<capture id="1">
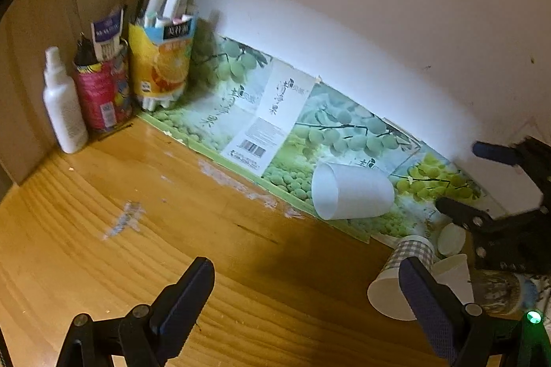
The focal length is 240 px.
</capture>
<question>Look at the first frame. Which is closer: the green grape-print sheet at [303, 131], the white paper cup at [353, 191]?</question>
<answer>the white paper cup</answer>
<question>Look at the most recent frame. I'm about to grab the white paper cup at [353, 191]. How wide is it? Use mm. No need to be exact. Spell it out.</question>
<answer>sixty millimetres</answer>
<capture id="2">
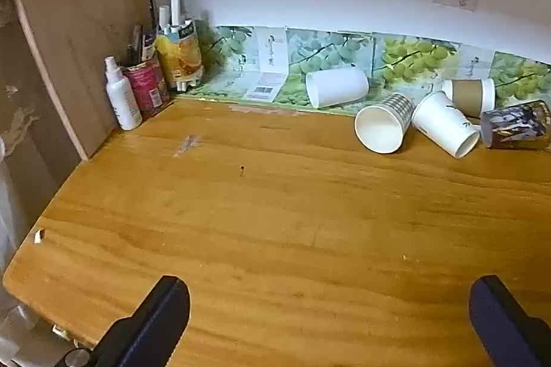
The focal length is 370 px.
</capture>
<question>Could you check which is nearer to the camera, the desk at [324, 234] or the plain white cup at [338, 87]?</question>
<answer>the desk</answer>
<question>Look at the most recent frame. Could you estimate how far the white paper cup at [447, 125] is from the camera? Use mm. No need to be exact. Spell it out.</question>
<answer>four hundred eighty-nine millimetres</answer>
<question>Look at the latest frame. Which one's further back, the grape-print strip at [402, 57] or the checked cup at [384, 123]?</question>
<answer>the grape-print strip</answer>
